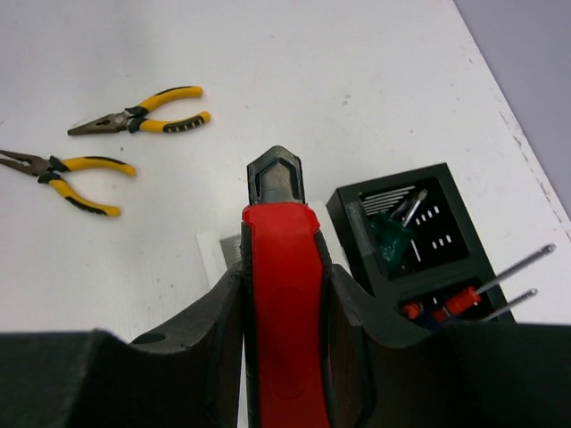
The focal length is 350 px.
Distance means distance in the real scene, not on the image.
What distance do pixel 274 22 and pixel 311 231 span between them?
0.470m

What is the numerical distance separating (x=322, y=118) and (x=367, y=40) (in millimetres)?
154

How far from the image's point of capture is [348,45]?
0.502m

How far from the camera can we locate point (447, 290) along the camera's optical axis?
295mm

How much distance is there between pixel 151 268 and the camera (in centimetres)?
37.7

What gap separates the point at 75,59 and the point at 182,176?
21.5 cm

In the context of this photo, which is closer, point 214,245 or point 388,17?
point 214,245

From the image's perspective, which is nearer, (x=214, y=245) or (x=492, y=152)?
(x=214, y=245)

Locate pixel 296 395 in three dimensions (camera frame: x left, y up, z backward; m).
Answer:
(-0.002, -0.060, -0.117)

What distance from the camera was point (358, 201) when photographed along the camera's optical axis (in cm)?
29.0

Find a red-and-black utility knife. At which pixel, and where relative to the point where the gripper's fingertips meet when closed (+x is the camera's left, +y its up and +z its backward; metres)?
(278,242), offset (0.002, 0.014, 0.027)

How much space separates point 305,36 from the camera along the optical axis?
49.8 centimetres

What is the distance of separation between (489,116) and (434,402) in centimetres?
54.9

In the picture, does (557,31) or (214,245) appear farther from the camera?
(557,31)

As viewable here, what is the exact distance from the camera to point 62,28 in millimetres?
454

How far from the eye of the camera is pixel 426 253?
34.4cm

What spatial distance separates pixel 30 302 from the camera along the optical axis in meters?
0.353

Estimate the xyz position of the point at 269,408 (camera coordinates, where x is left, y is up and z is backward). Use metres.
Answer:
(0.007, -0.064, -0.116)
